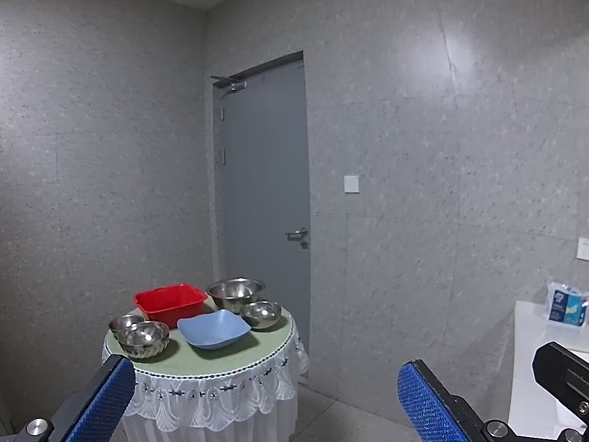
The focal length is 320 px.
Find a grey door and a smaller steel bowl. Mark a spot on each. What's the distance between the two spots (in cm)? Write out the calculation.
Grey door: at (264, 199), depth ~ 212.0 cm
Smaller steel bowl: at (261, 314), depth ~ 98.7 cm
Difference in the image plane ~ 57.9 cm
Depth difference = 212.0 - 98.7 = 113.3 cm
Straight-line distance = sqrt(difference in the image plane**2 + depth difference**2) = sqrt(57.9**2 + 113.3**2) = 127.2 cm
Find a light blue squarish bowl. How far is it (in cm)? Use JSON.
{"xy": [214, 329], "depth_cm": 92.7}
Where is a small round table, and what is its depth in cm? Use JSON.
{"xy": [264, 357], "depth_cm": 80.3}
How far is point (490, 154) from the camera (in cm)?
106.5
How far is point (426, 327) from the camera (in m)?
1.434
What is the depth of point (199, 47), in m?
2.147
